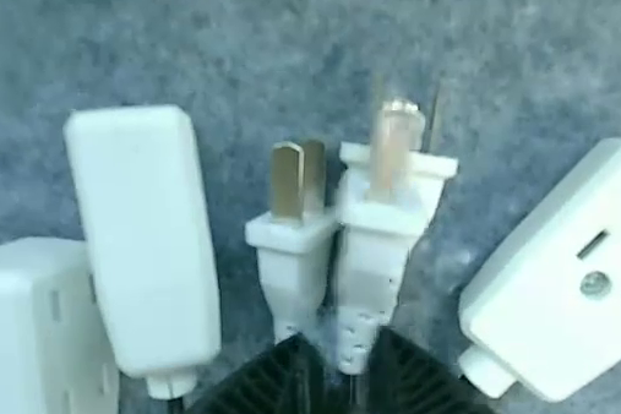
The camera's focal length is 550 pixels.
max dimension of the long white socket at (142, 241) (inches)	2.4
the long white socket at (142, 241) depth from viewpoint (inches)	4.0
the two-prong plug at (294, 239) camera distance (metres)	0.106
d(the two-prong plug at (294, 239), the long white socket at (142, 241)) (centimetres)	2.8
